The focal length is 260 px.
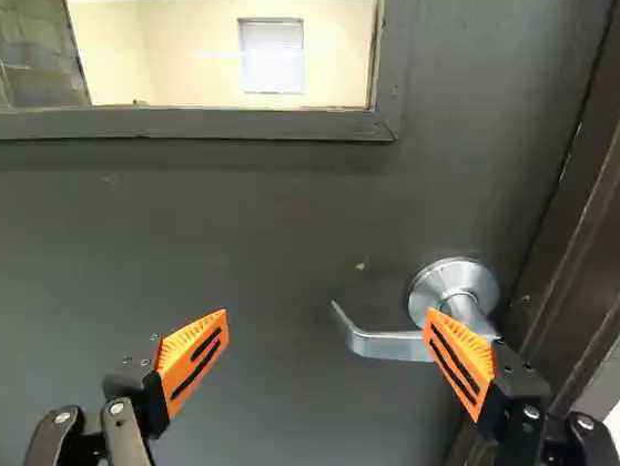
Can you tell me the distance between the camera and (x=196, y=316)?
0.909ft

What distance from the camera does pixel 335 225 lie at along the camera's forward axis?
0.762 ft

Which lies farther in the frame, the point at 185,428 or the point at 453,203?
the point at 185,428

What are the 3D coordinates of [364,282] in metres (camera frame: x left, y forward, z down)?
(-0.052, 0.251, 0.048)

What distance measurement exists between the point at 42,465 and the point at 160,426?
41 mm

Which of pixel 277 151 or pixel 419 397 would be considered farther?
pixel 419 397

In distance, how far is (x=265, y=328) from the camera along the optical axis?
27.8 centimetres

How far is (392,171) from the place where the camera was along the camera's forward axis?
214 millimetres

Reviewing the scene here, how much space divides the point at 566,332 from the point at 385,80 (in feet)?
0.79

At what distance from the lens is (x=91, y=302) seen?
279 mm

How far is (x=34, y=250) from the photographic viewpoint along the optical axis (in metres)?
0.26

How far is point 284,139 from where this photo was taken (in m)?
0.21

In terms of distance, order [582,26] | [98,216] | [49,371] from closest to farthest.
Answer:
[582,26] < [98,216] < [49,371]

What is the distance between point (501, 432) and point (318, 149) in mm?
199

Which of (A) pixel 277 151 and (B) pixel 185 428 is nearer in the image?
(A) pixel 277 151

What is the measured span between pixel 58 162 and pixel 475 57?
0.33 m

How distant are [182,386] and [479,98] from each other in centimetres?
26.4

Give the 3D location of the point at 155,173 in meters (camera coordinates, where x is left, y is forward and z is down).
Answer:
(0.127, 0.227, -0.048)

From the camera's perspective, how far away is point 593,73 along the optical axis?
18.2 centimetres

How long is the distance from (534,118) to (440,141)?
6.8cm

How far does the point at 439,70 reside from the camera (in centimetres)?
18.9

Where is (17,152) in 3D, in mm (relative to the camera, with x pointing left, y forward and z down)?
(245, 228, -67)

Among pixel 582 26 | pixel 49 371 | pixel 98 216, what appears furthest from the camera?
pixel 49 371
